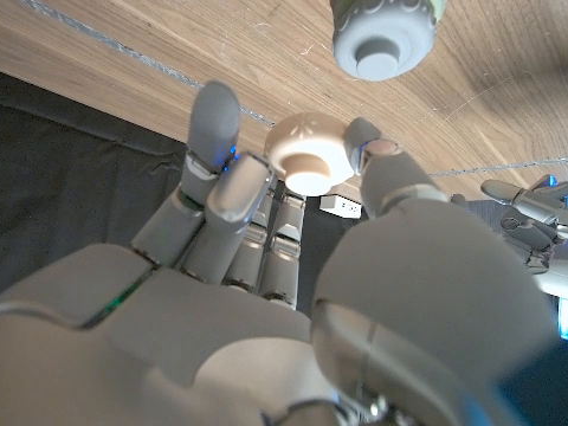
Between the spot at pixel (144,217) and the spot at pixel (32,51), which is further from where the shot was taken? the spot at pixel (144,217)
Between the spot at pixel (212,51) and the spot at pixel (324,23), which is further from where the shot was taken? the spot at pixel (212,51)
Between the spot at pixel (307,89) and the spot at pixel (352,59), which is further from where the shot was taken? the spot at pixel (307,89)
How far back from the lens is the spot at pixel (142,221) in centimeters? No need to be exact. 57 cm
Not the pixel distance, the real one: how far is the spot at pixel (352,59) from the spot at pixel (212,51) in centimeters? No need to be exact. 21 cm
